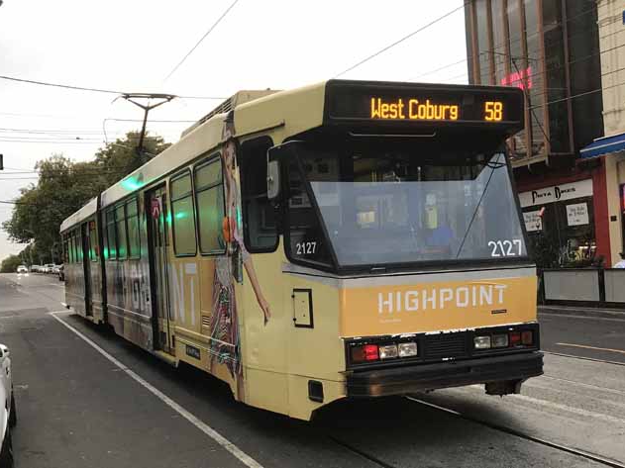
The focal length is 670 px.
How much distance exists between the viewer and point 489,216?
584 centimetres

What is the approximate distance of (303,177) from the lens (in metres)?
5.47

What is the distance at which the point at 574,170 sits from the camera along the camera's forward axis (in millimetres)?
22061

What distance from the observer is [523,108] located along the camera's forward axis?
6.01 metres

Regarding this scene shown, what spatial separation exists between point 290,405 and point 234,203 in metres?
1.96

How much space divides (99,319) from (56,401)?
7.21m

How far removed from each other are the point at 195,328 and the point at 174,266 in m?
1.19

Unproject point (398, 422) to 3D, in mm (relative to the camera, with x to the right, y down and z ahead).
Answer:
(828, 1819, 6421)

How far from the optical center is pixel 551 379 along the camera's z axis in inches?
318

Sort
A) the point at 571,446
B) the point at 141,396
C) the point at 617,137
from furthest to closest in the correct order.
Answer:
the point at 617,137 → the point at 141,396 → the point at 571,446

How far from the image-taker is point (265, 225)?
604 cm

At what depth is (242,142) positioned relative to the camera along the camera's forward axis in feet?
20.4

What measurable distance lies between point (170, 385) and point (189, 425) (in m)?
2.34

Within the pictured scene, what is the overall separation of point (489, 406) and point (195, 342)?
132 inches

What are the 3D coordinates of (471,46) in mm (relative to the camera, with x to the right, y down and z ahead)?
(6128, -7194, 25637)

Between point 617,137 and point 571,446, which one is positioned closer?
point 571,446

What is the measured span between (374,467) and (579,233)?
18853 mm

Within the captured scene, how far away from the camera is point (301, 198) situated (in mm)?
5540

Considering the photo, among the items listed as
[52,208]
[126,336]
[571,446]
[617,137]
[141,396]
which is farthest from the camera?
[52,208]

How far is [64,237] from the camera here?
70.4 ft

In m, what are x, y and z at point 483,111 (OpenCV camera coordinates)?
(1.50, -1.07, 5.83)

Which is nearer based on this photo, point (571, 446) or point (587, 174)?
point (571, 446)

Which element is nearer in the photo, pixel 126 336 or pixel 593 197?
pixel 126 336
